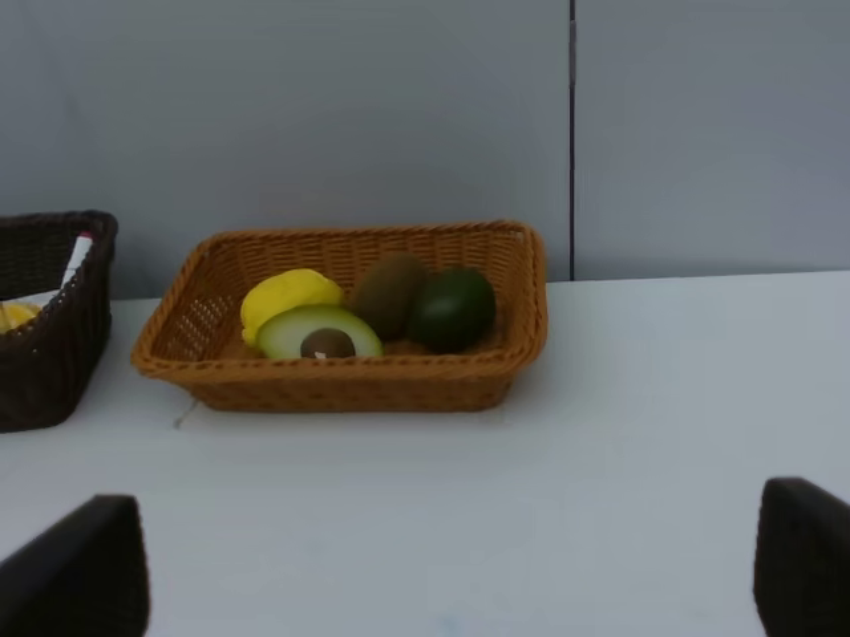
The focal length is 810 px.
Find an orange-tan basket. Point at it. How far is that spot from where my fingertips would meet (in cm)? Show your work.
Where the fingertips would meet: pixel (444, 520), depth ≈ 12.0 cm
Orange-tan basket: pixel (347, 377), depth ≈ 52.6 cm
Ahead = object depth − fingertip depth = 52.6 − 12.0 = 40.6 cm
Right of the fingertips ≈ -5.5 cm
Down from the fingertips ≈ 0.8 cm
Total distance = √(ahead² + right² + down²) = √(40.6² + (-5.5)² + 0.8²) = 41.0 cm
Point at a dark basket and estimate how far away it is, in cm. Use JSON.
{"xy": [47, 345], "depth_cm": 57.4}
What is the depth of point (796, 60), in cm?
59.5
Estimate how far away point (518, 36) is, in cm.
60.3
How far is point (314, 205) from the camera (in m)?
0.711
